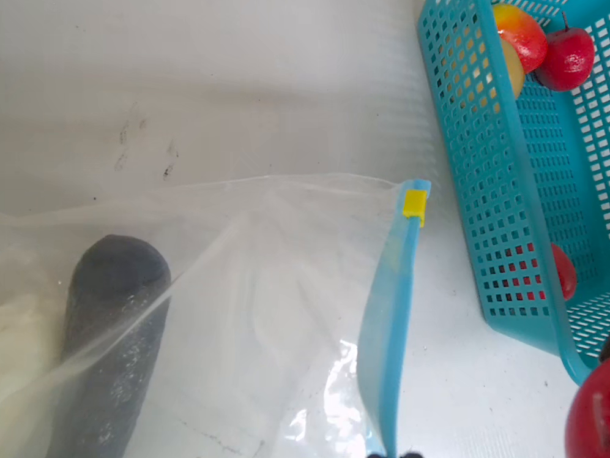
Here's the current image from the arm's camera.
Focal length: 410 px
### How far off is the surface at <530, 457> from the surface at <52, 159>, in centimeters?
Roughly 40.2 cm.

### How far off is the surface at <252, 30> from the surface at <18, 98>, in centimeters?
Roughly 14.6 cm.

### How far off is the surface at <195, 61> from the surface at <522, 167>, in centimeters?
Roughly 22.8 cm.

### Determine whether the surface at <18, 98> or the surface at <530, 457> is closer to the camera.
The surface at <18, 98>.

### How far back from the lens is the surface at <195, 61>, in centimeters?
Roughly 29.9 cm.

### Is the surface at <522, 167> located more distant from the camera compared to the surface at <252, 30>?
No.

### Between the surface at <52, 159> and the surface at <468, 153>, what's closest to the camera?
The surface at <52, 159>.

